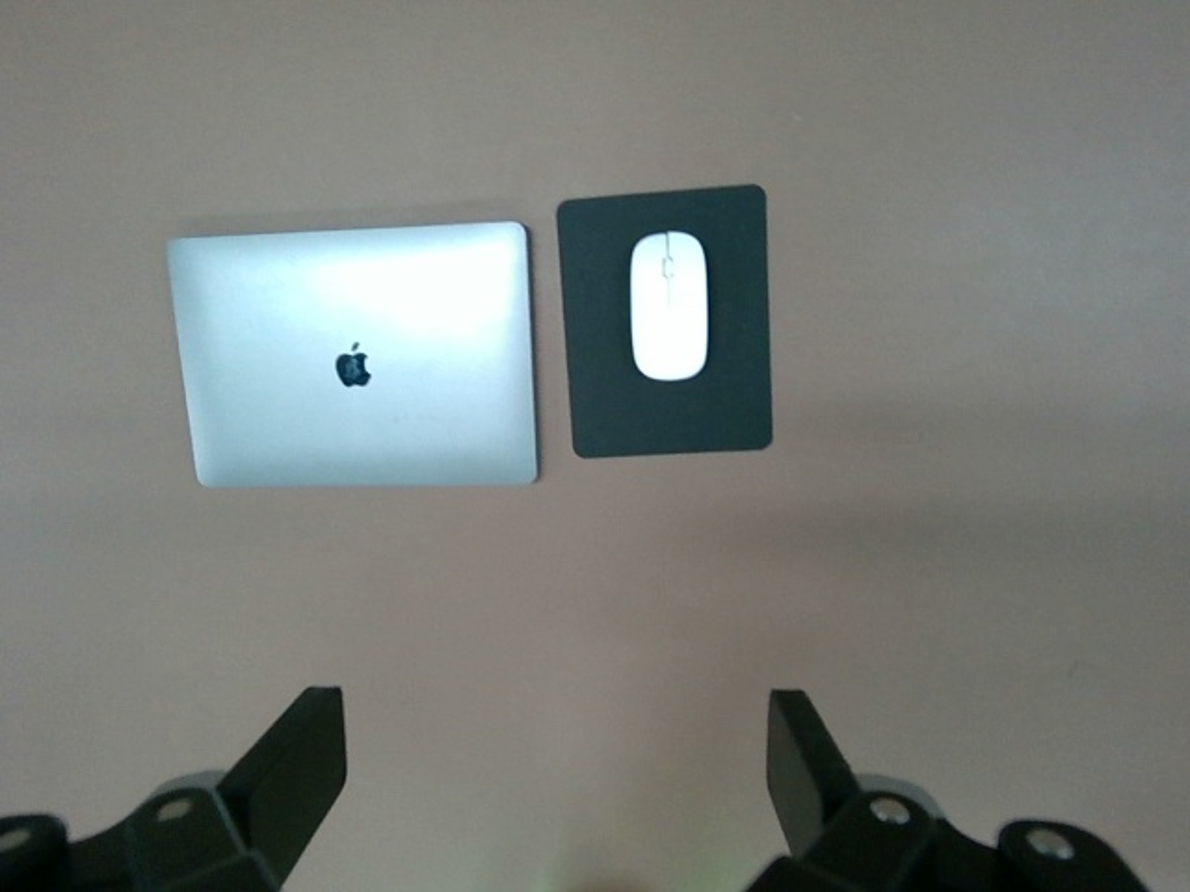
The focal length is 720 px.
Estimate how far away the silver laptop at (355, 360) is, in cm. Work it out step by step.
True size ~ 30.5 cm
Opposite edges: (183, 369), (530, 352)
Size in pixels = sqrt((530 - 183)**2 + (369 - 352)**2) = 347 px
Depth = focal length * true size / size in pixels = 720 * 30.5 / 347 = 63.3 cm
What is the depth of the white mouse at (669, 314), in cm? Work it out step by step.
True size ~ 11.4 cm
Opposite edges: (669, 233), (669, 380)
Size in pixels = 380 - 233 = 147 px
Depth = focal length * true size / size in pixels = 720 * 11.4 / 147 = 55.8 cm
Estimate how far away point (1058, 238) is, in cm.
54.4
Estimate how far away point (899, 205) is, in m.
0.550
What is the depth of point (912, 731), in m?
0.626
